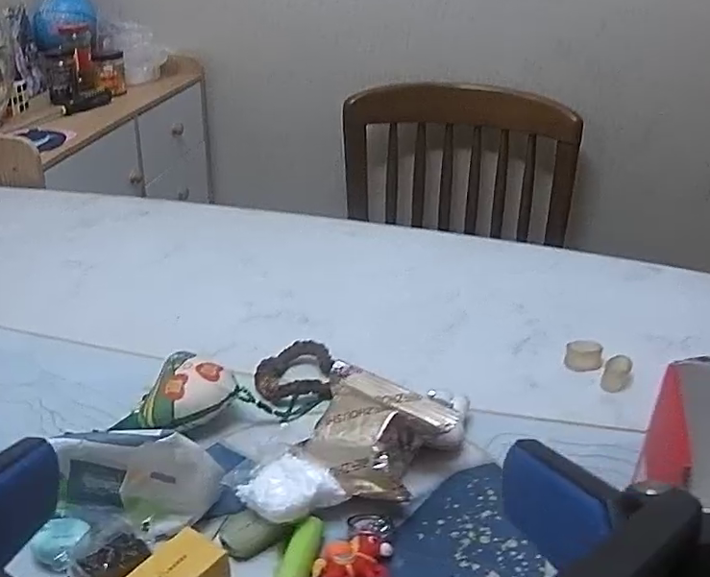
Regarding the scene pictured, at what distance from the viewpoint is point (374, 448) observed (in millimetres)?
423

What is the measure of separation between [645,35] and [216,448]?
1156mm

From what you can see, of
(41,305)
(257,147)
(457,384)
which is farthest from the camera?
(257,147)

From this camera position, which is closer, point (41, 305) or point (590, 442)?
point (590, 442)

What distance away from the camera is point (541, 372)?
568mm

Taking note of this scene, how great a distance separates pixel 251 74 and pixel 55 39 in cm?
41.2

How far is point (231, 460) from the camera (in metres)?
0.472

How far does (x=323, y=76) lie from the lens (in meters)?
1.403

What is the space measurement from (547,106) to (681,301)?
67.4 cm

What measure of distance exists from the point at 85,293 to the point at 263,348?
8.16 inches

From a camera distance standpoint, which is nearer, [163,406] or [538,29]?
[163,406]

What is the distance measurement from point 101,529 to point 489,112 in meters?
1.097

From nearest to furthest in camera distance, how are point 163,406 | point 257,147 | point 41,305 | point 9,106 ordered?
1. point 163,406
2. point 41,305
3. point 9,106
4. point 257,147

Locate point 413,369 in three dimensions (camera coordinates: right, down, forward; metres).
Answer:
(0.047, 0.064, 0.572)

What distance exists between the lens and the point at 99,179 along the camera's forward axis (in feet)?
3.594

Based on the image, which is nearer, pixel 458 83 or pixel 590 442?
pixel 590 442

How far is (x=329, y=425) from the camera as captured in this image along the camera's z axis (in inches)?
17.60

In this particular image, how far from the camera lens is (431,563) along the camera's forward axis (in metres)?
0.397

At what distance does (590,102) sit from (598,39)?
0.125 m

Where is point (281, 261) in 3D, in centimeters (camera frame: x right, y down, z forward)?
(-7.5, -2.7, 72.9)

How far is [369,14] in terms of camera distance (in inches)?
52.25

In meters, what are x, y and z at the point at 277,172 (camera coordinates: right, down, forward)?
(-0.165, -0.250, 1.521)

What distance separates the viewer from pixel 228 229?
79.9 cm
